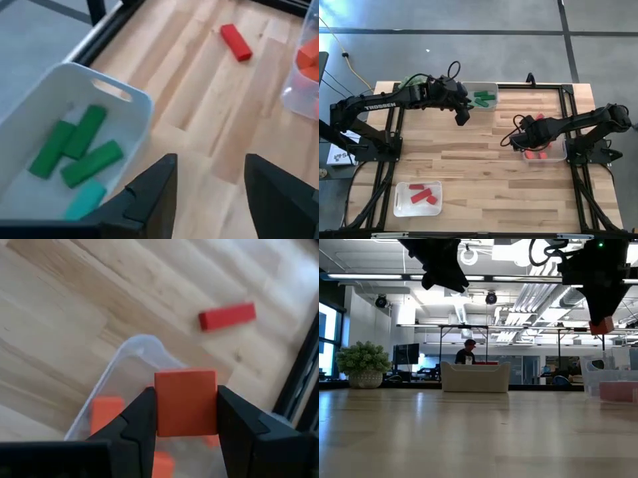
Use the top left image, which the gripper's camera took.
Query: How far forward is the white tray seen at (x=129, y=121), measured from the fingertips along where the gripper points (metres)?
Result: 0.258 metres
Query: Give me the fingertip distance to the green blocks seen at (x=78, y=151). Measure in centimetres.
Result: 28.3 centimetres
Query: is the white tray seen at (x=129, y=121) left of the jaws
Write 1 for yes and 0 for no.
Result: 1
